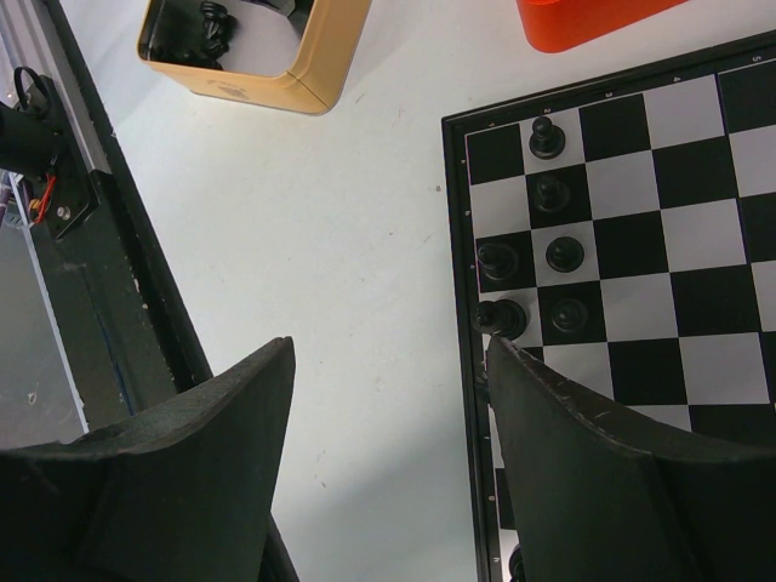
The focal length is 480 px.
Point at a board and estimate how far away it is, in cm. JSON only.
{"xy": [667, 163], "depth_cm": 26.2}
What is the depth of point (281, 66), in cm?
40.7
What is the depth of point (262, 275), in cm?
39.7
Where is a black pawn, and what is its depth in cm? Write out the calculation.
Position in the image: (548, 140)
Endpoints: (544, 159), (551, 121)
Apparent size = √((551 − 544)² + (159 − 121)²) = 39 px
Physical size ≈ 2.2 cm
Distance = focal length × physical size / apparent size = 480 × 2.2 / 39 = 27.1 cm
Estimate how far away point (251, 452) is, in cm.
10.5
